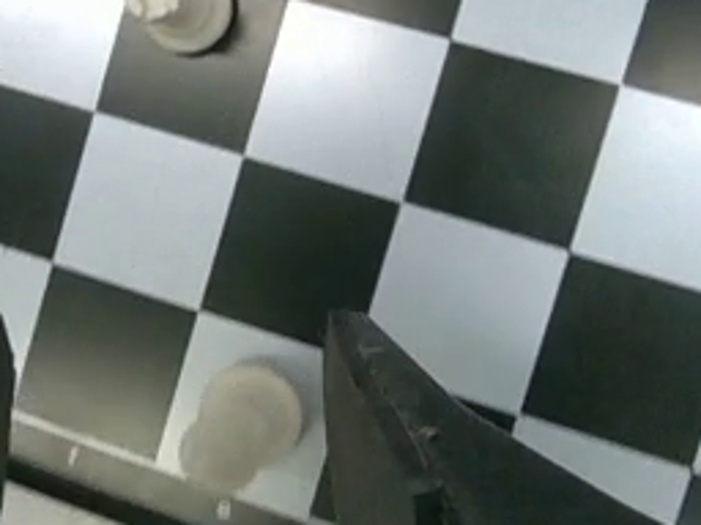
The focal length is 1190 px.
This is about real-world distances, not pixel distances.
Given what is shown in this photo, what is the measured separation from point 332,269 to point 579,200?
47mm

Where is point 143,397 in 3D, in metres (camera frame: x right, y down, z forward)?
(-0.041, 0.027, 0.234)

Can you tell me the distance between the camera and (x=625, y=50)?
0.220 m

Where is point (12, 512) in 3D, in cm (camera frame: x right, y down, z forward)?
(-7.4, 5.5, 25.7)

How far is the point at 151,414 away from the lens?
0.769ft

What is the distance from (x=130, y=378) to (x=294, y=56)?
0.071 meters

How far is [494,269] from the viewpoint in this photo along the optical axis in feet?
0.739

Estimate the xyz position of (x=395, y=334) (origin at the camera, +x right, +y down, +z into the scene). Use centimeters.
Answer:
(0.8, 1.3, 22.8)

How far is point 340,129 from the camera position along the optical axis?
226mm

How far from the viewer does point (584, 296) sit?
22.4 cm

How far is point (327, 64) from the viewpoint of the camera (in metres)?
0.226

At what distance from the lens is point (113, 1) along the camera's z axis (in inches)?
9.07

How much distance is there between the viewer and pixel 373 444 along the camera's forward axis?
10.5 cm

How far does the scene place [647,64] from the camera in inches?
8.65
